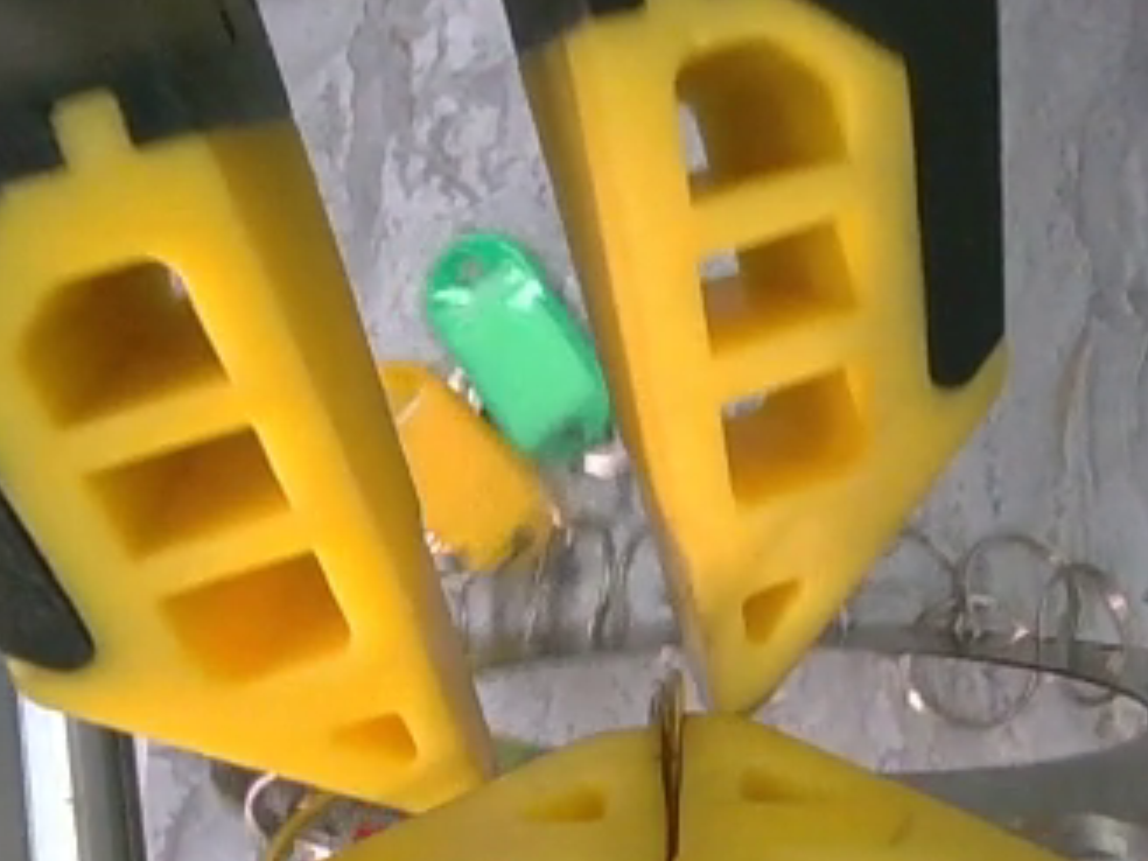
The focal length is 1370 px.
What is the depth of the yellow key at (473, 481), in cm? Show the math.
Physical size ≈ 3.8 cm
Edge pixels: (428, 368), (505, 559)
Size in pixels = √((505 − 428)² + (559 − 368)²) = 206 px
Distance from the camera = focal length × physical size / size in pixels = 1370 × 3.8 / 206 = 25.3 cm
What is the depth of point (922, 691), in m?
0.233
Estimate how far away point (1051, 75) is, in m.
0.263
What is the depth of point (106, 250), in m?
0.078
